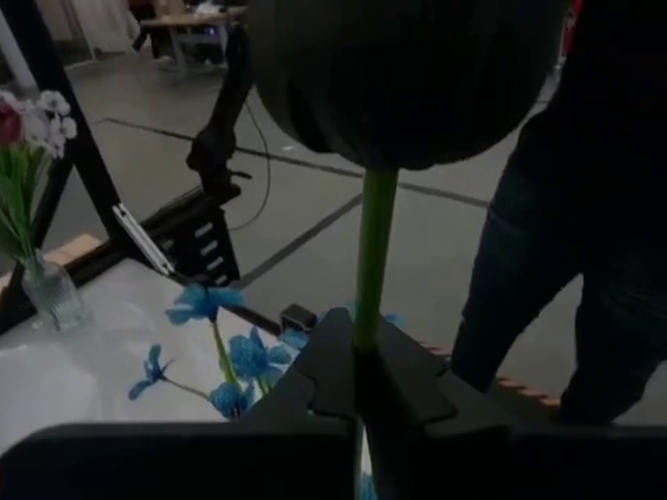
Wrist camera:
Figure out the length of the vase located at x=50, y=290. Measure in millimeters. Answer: Best guess, 126 mm.
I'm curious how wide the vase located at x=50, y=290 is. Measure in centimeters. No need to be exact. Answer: Around 6 cm, I'd say.
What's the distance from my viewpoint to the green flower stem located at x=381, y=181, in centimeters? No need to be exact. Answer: I'd say 7 cm.
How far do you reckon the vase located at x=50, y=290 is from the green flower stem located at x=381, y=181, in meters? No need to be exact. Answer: Straight line: 0.73 m.
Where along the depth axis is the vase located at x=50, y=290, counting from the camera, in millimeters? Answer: 667 mm from the camera.
